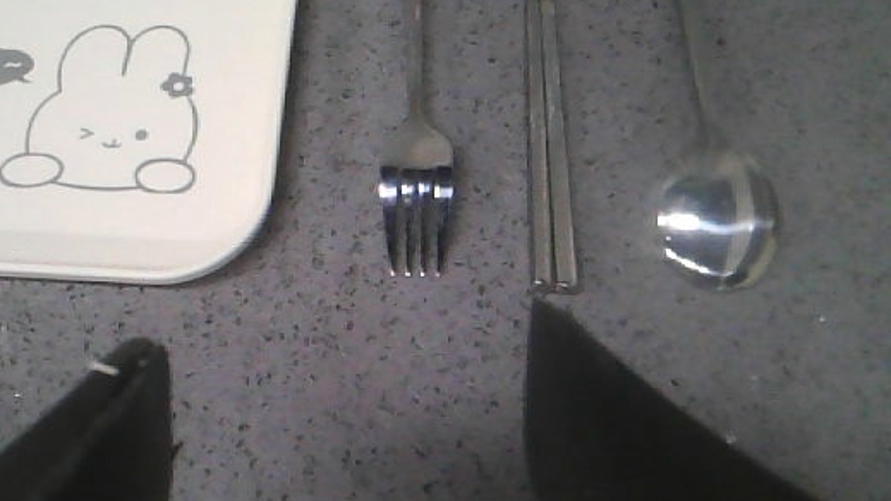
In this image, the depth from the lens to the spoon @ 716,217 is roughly 0.27 m.
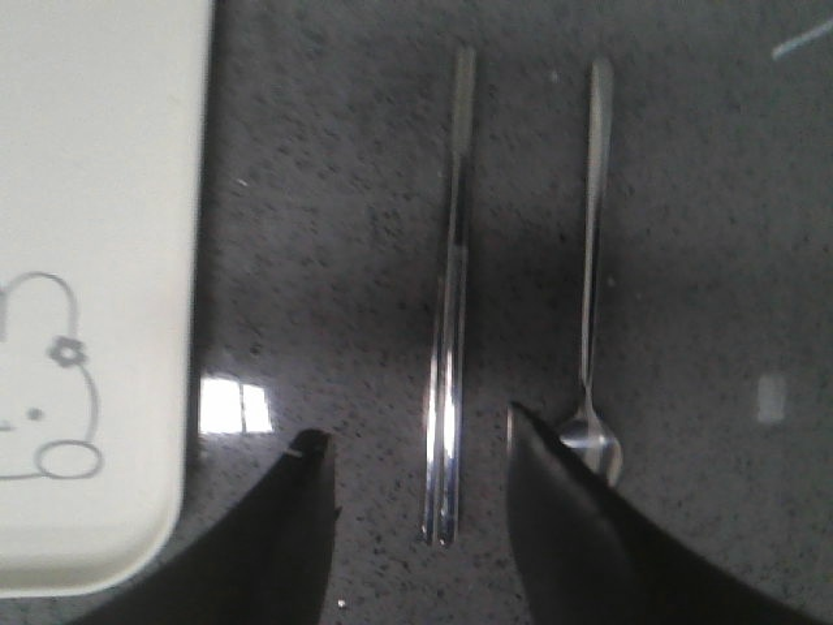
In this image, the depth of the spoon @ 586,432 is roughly 0.25 m.
